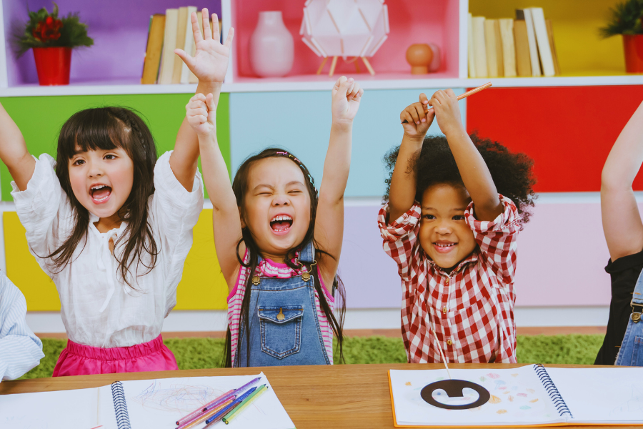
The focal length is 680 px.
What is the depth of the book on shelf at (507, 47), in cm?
239.1
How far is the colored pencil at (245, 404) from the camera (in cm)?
90.0
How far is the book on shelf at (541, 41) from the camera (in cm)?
238.3
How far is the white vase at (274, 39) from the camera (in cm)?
249.8
